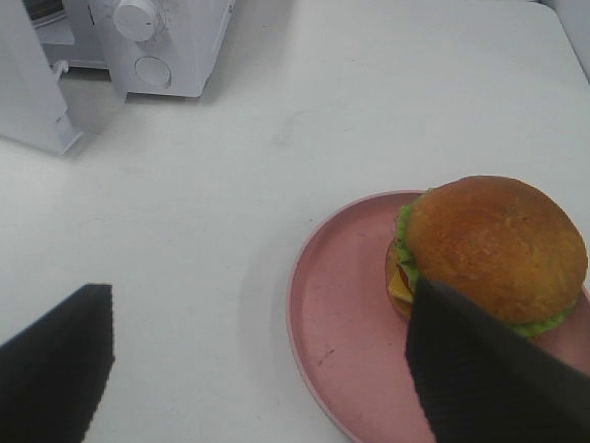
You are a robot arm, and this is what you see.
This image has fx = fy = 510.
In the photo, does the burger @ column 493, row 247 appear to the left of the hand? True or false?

false

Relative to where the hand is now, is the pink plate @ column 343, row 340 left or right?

Horizontally, the pink plate @ column 343, row 340 is offset from the gripper to the right.

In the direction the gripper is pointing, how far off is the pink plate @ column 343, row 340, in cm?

The approach depth from the fingertips to the pink plate @ column 343, row 340 is about 20.4 cm.

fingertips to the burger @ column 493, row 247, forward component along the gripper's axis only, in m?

The approach depth from the fingertips to the burger @ column 493, row 247 is about 0.170 m.

